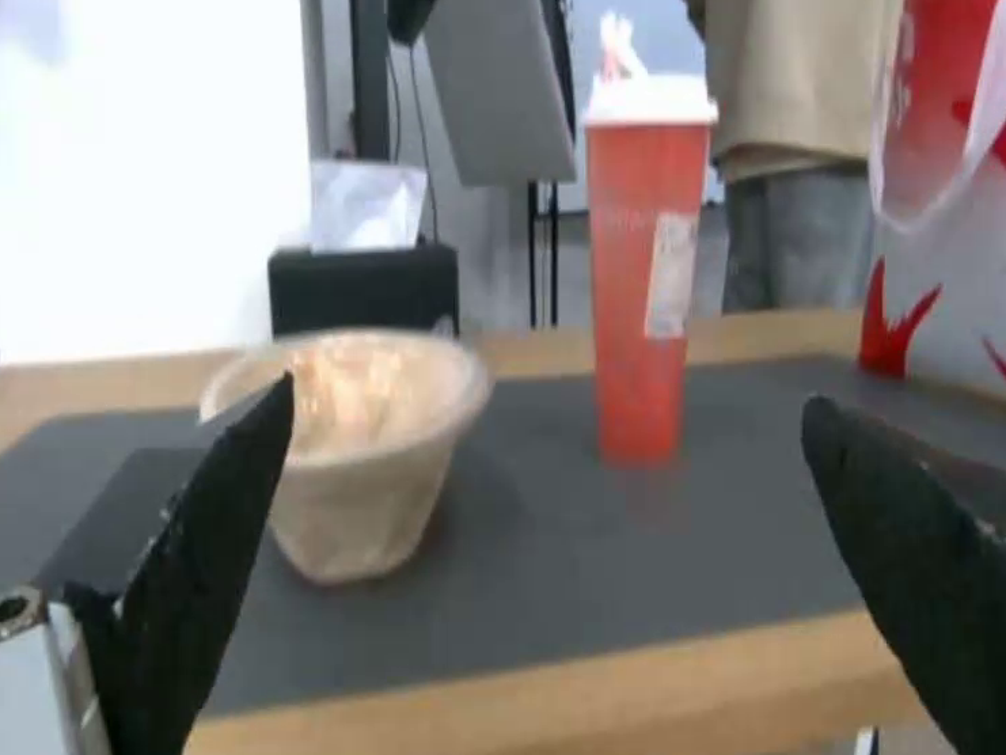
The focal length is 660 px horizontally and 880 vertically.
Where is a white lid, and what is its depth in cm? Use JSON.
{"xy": [660, 98], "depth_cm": 39.3}
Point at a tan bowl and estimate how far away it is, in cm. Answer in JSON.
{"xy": [388, 399], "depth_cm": 43.7}
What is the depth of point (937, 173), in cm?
51.7
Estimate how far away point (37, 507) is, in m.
0.418
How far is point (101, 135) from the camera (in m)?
0.763
